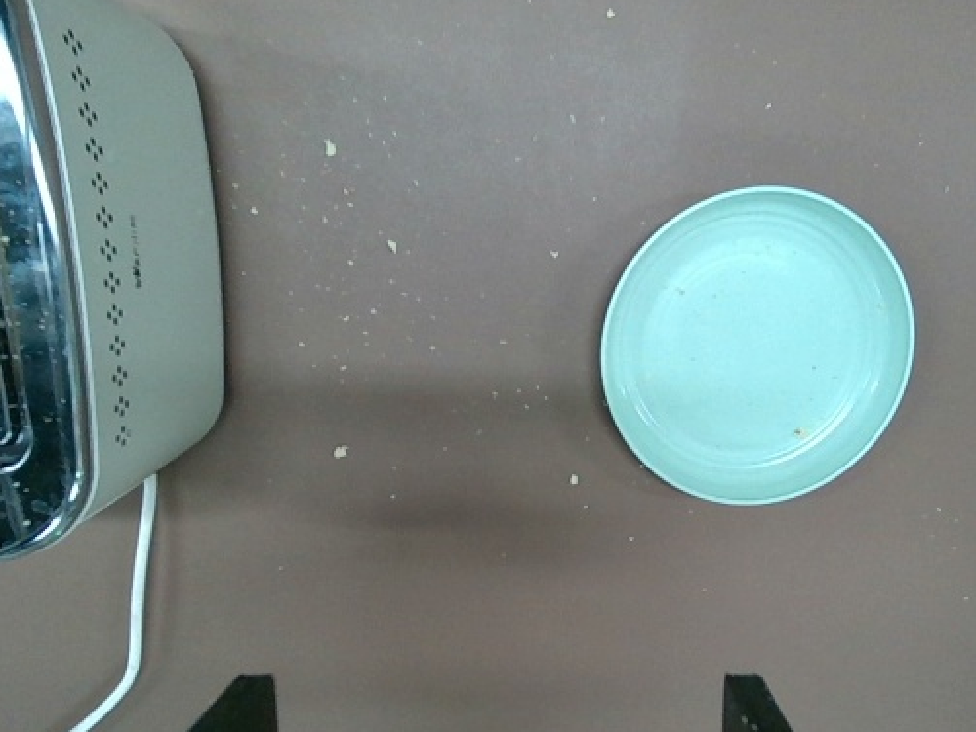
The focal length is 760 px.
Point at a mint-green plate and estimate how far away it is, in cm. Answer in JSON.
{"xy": [760, 332], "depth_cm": 48.4}
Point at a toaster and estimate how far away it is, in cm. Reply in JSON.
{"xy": [65, 114], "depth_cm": 27.7}
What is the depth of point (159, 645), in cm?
50.1
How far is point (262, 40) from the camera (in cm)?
42.4
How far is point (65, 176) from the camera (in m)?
0.276
